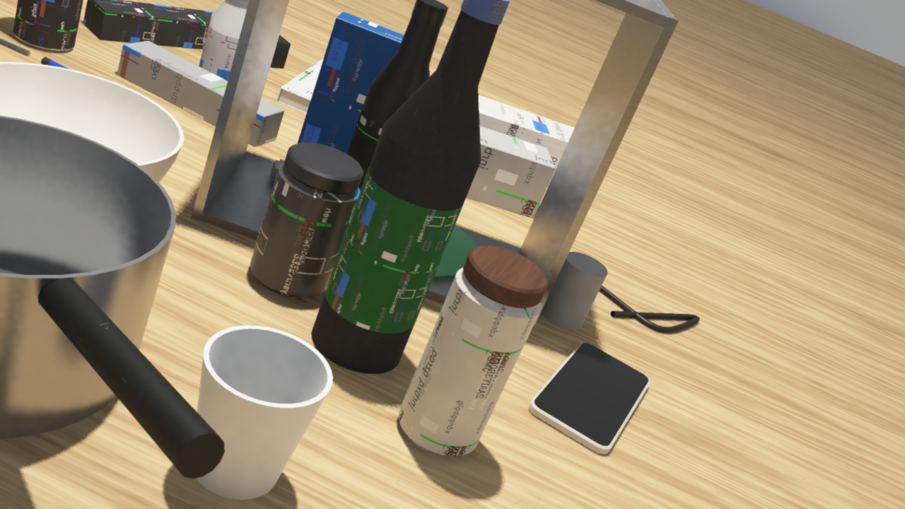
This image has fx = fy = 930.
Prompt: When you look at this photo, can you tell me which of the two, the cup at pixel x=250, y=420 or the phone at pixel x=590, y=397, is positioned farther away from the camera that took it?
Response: phone

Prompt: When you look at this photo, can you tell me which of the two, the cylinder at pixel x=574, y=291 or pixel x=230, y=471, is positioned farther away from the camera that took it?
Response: cylinder at pixel x=574, y=291

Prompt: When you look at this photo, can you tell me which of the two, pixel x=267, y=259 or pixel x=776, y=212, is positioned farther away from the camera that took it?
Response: pixel x=776, y=212

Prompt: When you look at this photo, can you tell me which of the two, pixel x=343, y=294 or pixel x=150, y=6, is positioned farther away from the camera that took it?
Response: pixel x=150, y=6

